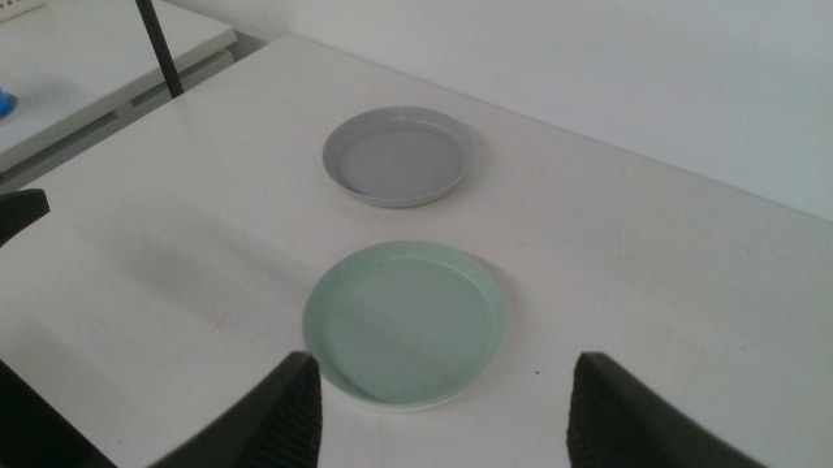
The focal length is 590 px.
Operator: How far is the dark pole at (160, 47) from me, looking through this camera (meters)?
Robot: Roughly 0.837 meters from the viewpoint.
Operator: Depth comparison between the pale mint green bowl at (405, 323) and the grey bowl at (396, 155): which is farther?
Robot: That would be the grey bowl.
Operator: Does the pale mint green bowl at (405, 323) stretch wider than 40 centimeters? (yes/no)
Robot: No
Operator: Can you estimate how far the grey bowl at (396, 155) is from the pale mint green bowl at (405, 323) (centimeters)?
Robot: Close to 25.5 centimeters.
